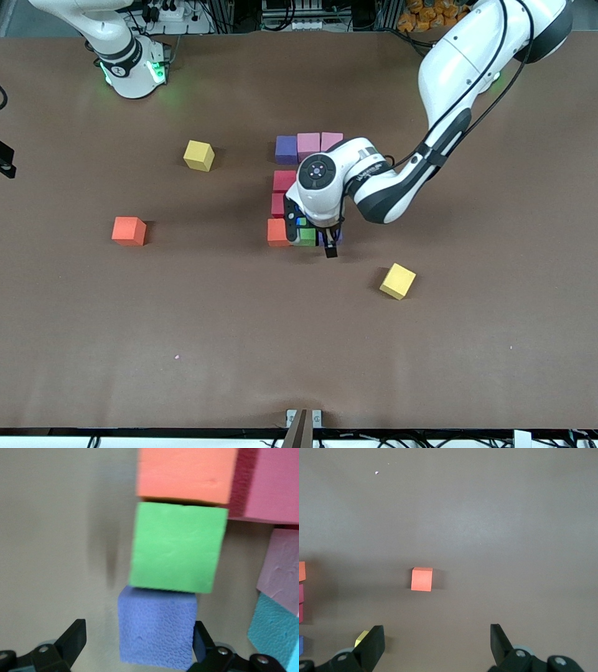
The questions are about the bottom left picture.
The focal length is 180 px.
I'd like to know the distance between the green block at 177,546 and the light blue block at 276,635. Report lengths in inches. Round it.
About 5 in.

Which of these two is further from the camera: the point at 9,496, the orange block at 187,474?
The point at 9,496.

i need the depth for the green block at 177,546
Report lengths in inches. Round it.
About 5 in.

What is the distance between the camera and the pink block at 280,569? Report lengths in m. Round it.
About 0.16 m.

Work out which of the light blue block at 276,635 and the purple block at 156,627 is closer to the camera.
The purple block.

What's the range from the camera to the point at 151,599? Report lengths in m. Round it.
About 0.13 m.

